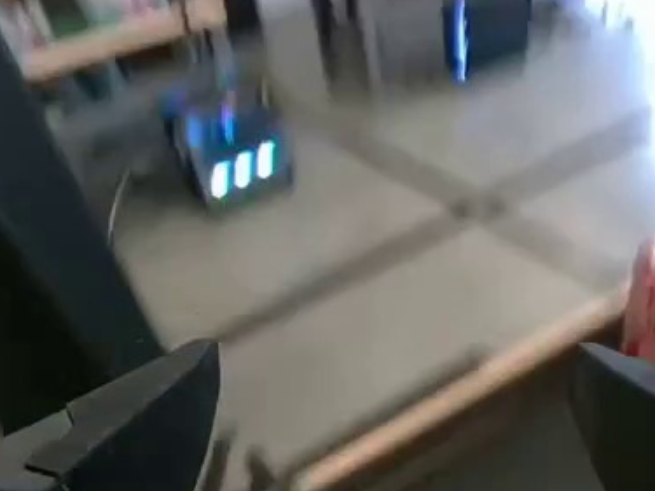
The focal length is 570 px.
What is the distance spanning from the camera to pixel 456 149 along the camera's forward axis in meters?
2.638

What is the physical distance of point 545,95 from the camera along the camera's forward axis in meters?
2.907

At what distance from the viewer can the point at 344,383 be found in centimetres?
160.8

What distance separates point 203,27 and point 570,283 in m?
2.135

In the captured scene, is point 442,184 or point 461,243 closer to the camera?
point 461,243

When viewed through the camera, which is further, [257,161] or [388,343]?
[257,161]

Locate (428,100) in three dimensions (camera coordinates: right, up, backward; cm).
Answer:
(57.0, 80.8, -318.6)

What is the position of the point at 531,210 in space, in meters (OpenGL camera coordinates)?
(0.770, 0.130, -2.110)

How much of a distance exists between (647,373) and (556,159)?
249.3 centimetres

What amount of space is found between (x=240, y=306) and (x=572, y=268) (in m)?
1.133

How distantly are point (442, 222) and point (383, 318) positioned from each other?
1.857 feet

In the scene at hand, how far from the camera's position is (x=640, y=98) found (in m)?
2.676

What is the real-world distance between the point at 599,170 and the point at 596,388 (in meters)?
2.406

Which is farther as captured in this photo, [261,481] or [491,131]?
[491,131]

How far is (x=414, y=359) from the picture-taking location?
1.626 m

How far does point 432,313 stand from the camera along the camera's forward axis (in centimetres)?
176.7

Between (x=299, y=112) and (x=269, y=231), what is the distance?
4.264 feet

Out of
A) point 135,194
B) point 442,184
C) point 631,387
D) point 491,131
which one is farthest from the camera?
point 135,194

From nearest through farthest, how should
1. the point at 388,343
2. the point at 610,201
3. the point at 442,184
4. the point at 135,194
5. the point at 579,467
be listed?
the point at 579,467, the point at 388,343, the point at 610,201, the point at 442,184, the point at 135,194

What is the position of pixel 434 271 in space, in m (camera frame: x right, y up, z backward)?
(0.369, -0.092, -1.943)

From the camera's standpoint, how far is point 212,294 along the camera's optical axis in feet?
6.980

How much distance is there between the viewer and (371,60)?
125.86 inches

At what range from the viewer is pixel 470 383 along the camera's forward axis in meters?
0.485
